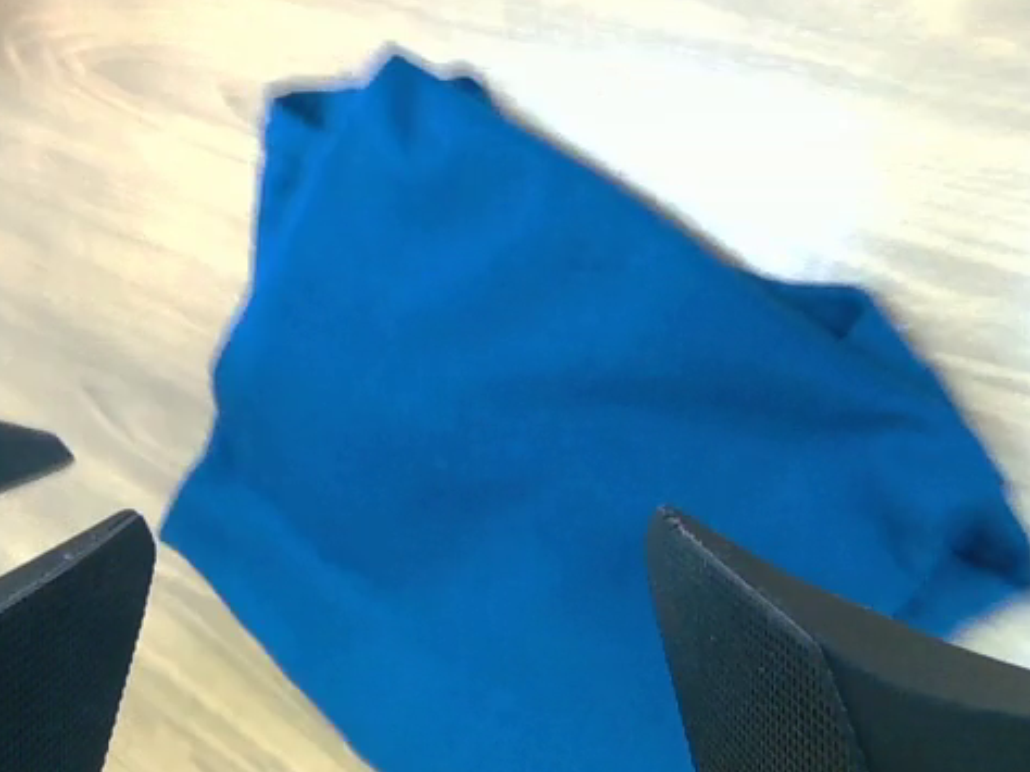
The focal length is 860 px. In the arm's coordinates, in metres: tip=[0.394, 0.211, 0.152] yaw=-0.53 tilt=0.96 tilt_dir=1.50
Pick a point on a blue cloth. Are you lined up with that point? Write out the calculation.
Blue cloth: at (487, 362)
Going straight down, the gripper lands at: (640, 460)
Offset right in the picture ≈ -0.050 m
Offset up in the picture ≈ 0.031 m
Picture right, in the arm's axes = (cos(yaw), sin(yaw)) = (cos(-0.53), sin(-0.53)) = (0.863, -0.506)
Picture up, in the arm's axes = (-sin(yaw), cos(yaw)) = (0.506, 0.863)
Move = offset right × picture right + offset up × picture up = -0.050 × (0.863, -0.506) + 0.031 × (0.506, 0.863) = (-0.027, 0.052) m
New position = tip + move = (0.394, 0.211) + (-0.027, 0.052) = (0.367, 0.263) m
Length of the move = √((-0.027)² + 0.052²) = 0.059 m
Lined up (within 0.02 m)? 0.059 ≥ 0.02, so no
